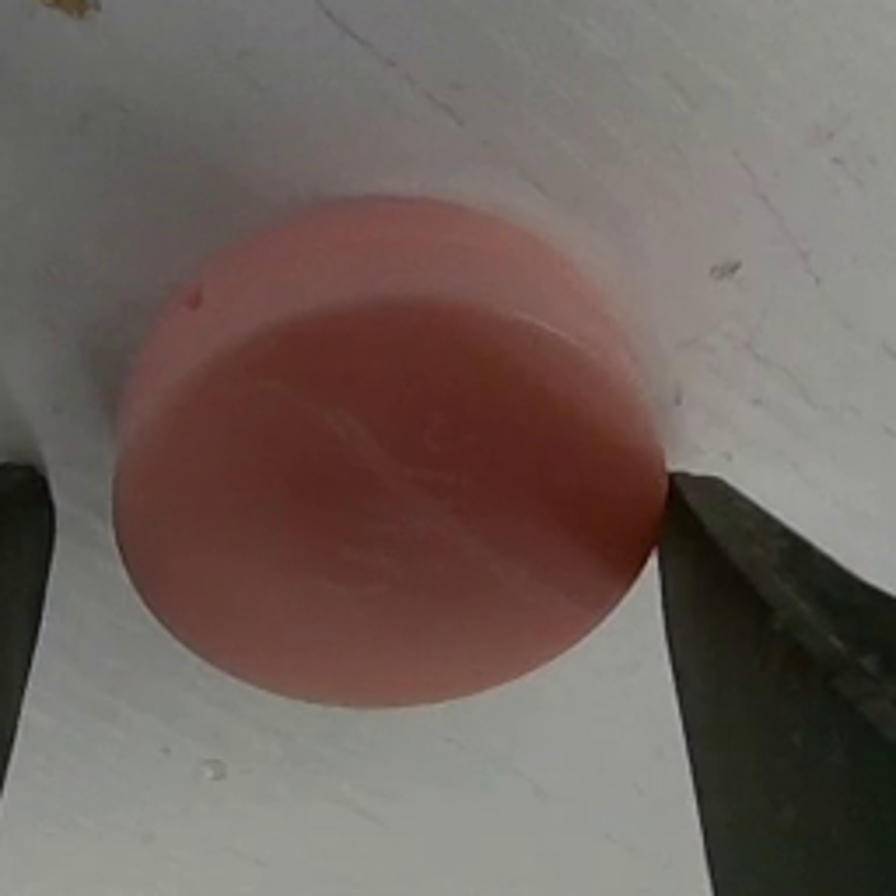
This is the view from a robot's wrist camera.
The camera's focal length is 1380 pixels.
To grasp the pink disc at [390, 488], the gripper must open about 5 centimeters.
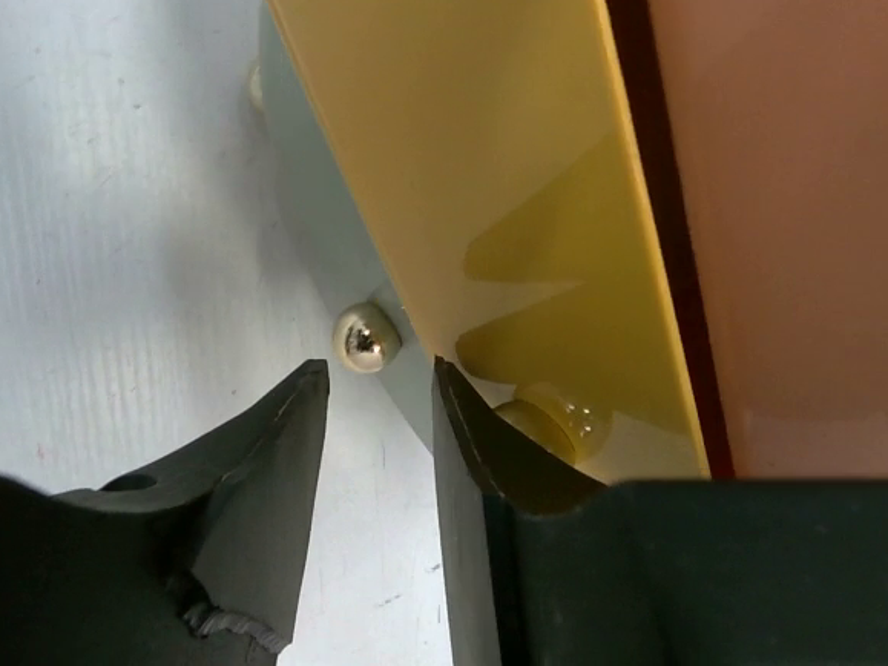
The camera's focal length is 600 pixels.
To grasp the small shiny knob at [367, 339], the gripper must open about 2 centimeters.
